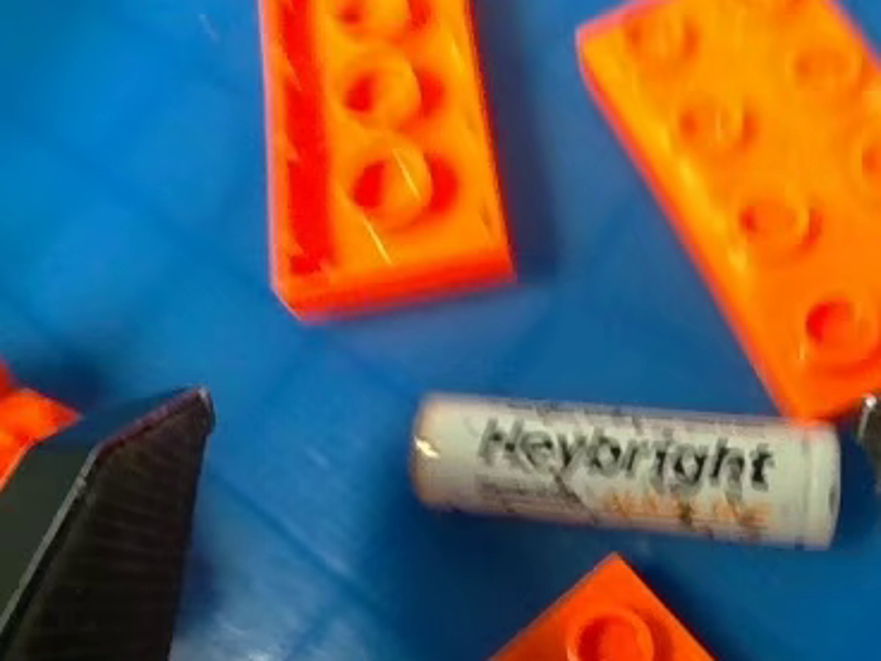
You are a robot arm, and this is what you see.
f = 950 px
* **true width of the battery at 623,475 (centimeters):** 1.4
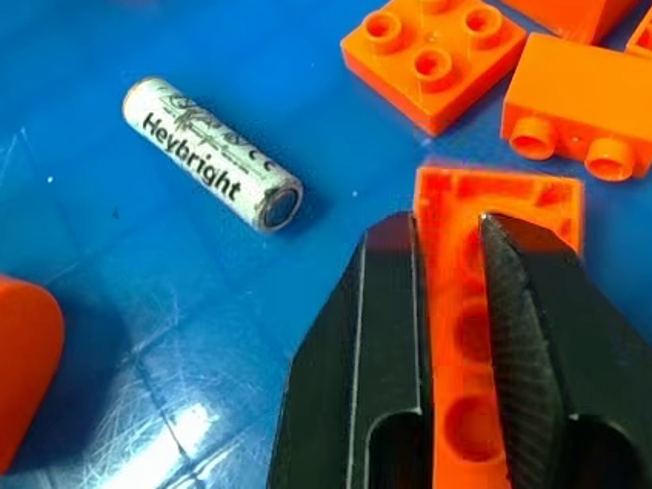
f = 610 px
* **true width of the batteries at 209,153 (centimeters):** 1.4
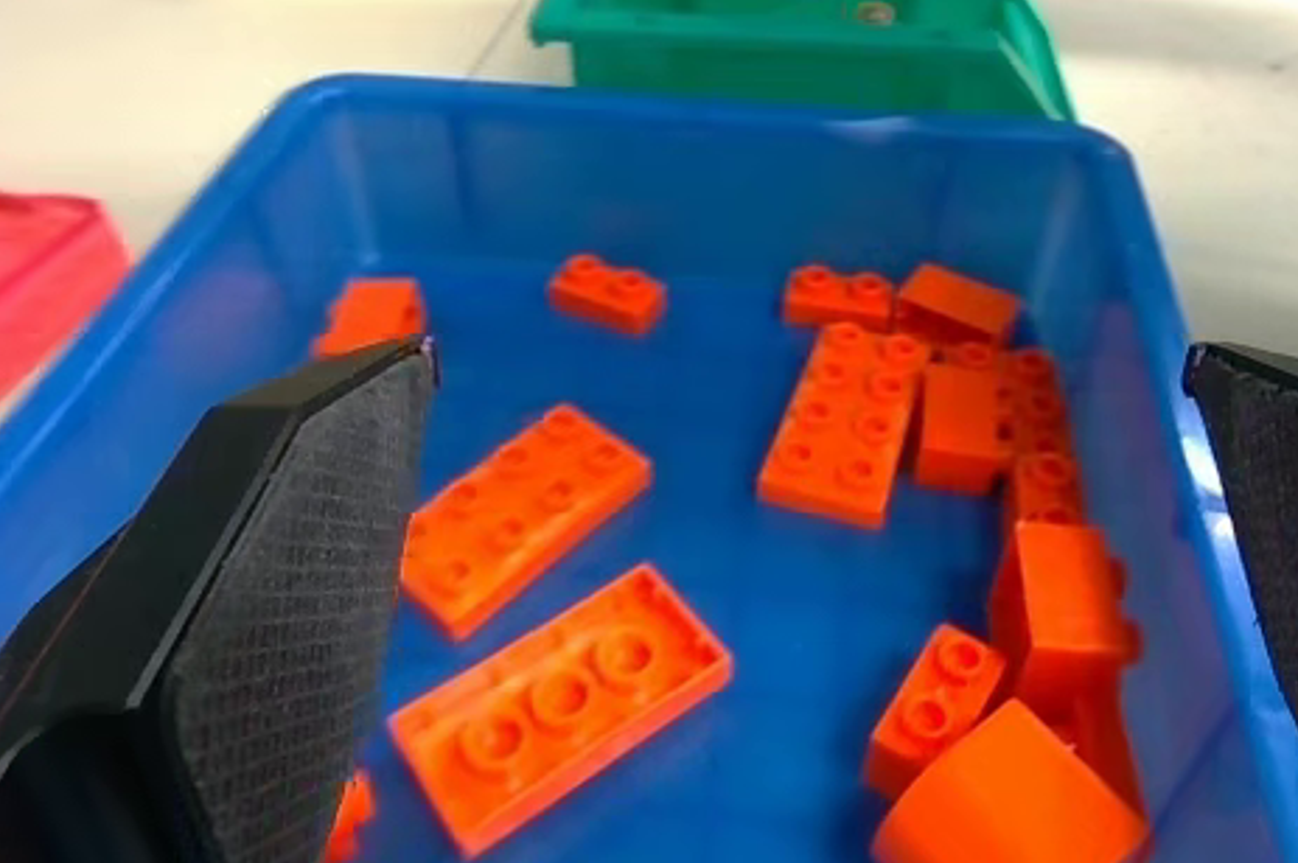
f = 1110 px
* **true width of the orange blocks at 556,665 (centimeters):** 3.1
